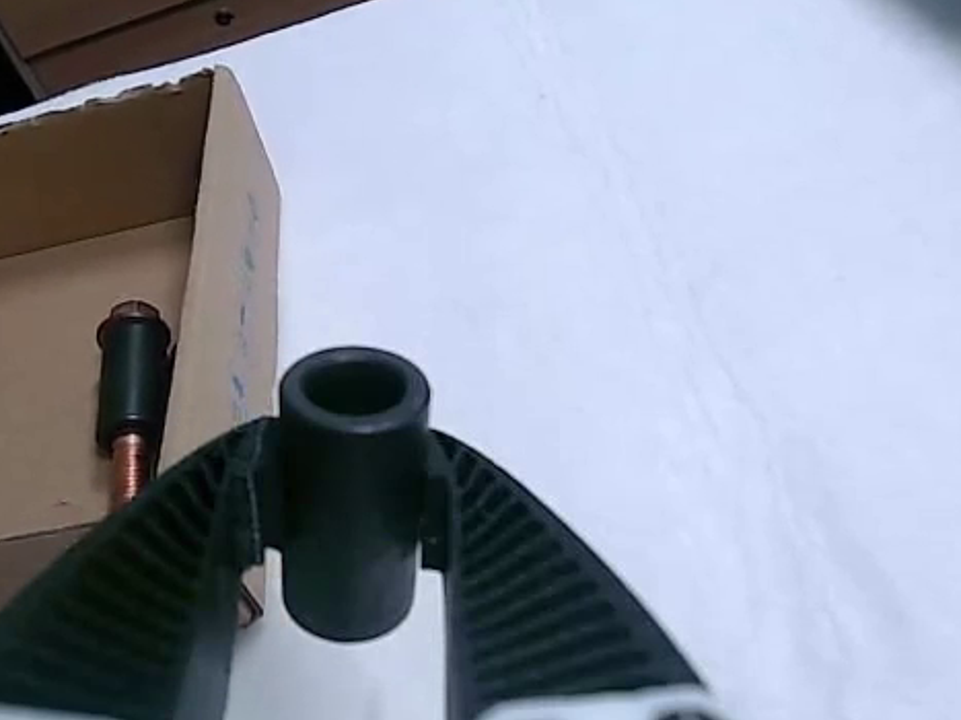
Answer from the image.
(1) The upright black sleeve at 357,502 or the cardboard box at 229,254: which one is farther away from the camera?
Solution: cardboard box
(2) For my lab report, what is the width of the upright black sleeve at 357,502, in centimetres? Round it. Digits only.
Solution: 2
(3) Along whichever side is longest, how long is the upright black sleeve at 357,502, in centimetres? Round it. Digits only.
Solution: 4
